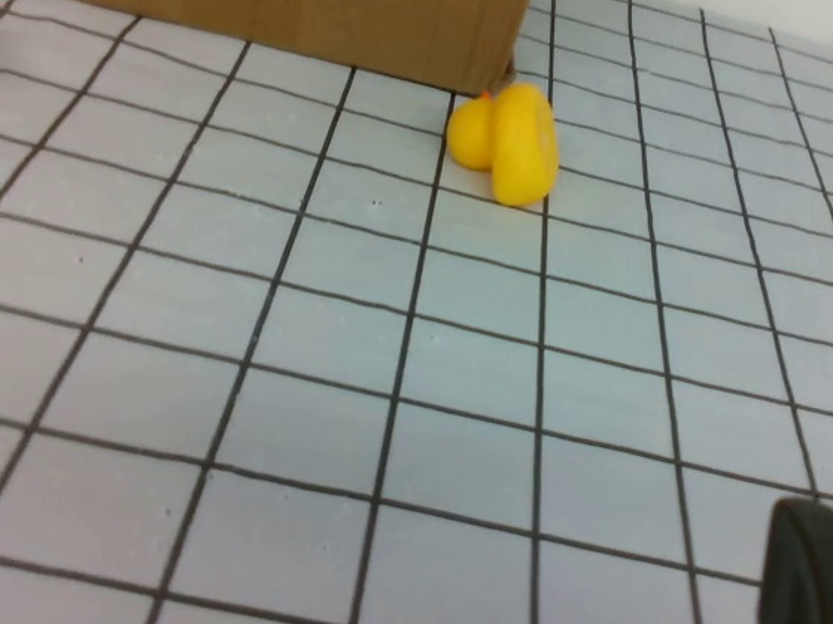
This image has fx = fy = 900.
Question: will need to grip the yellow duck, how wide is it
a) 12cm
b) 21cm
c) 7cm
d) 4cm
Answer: d) 4cm

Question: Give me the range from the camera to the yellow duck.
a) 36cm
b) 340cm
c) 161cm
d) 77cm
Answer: a) 36cm

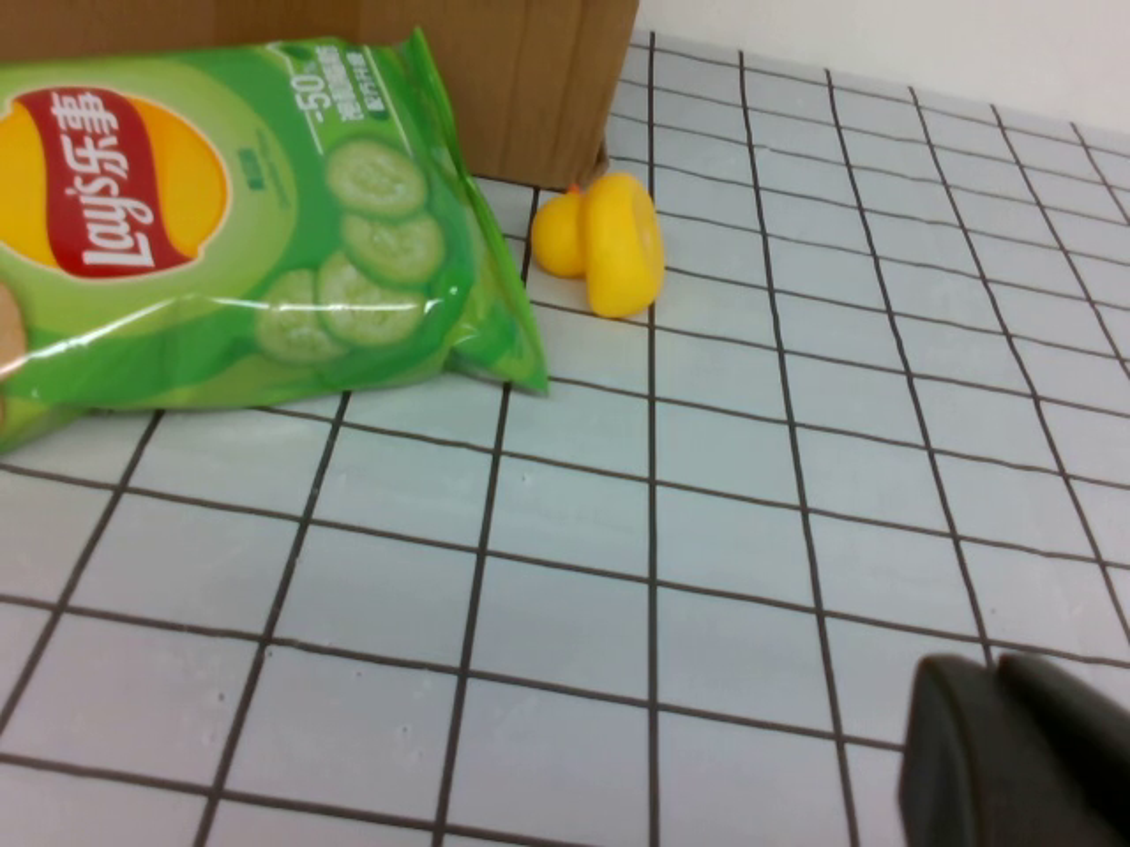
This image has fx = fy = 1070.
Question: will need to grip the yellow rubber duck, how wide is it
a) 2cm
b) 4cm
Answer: b) 4cm

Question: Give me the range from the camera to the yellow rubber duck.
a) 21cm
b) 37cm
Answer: b) 37cm

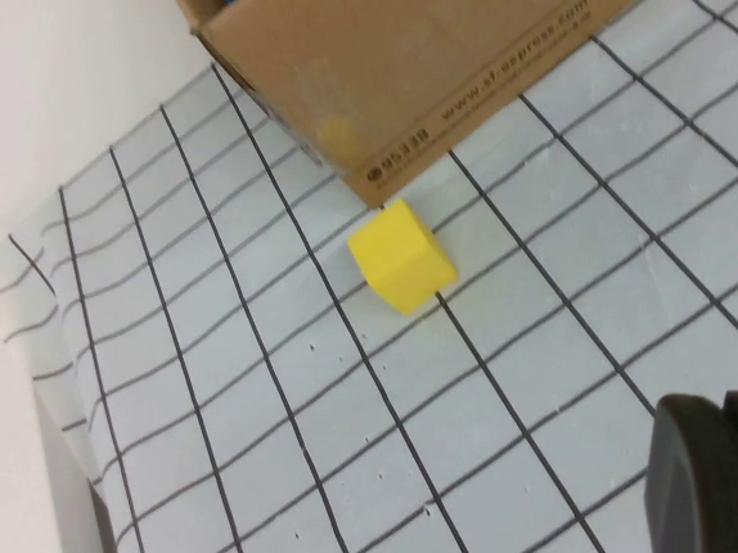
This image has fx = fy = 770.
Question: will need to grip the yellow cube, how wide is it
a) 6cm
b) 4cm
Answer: b) 4cm

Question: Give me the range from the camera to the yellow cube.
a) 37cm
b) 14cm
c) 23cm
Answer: a) 37cm

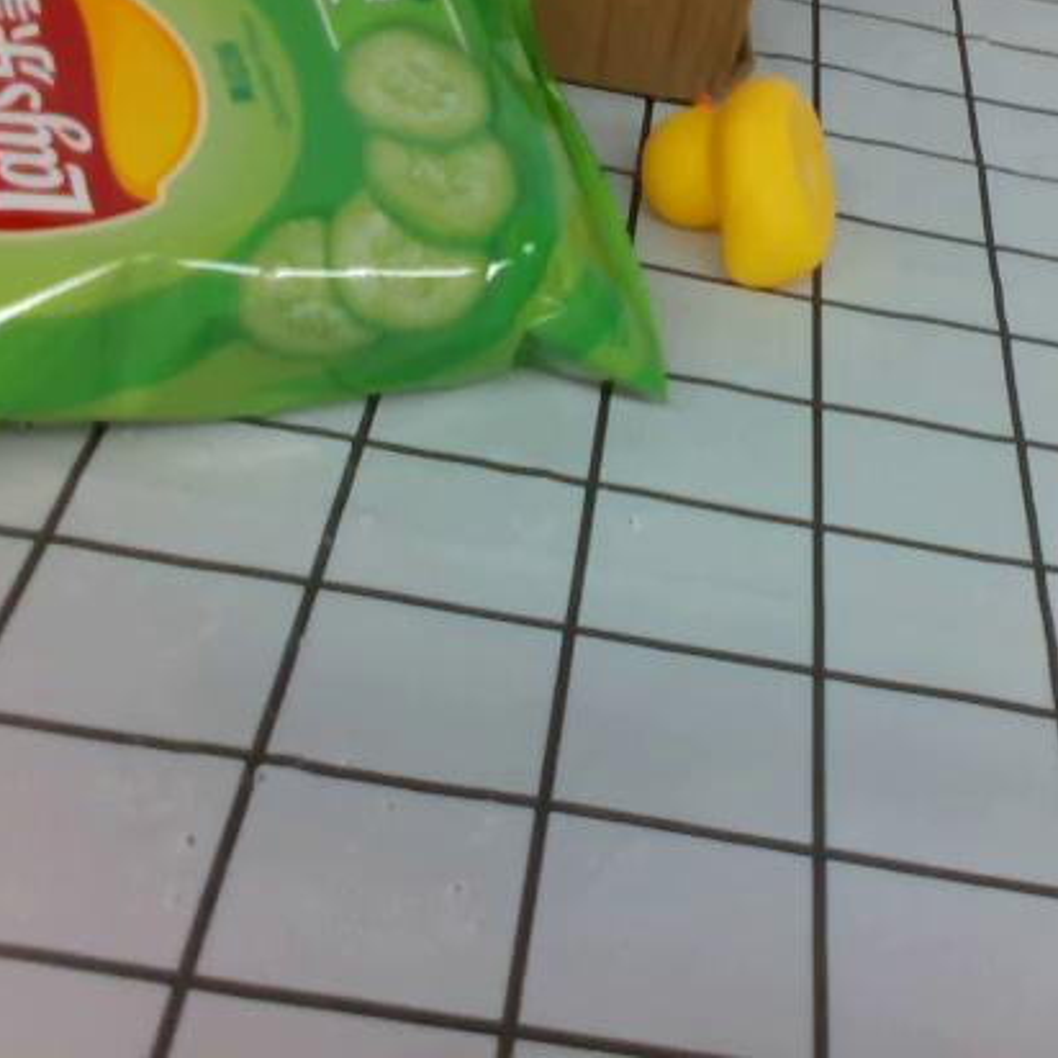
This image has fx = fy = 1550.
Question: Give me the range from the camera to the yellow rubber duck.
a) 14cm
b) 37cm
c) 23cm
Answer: b) 37cm

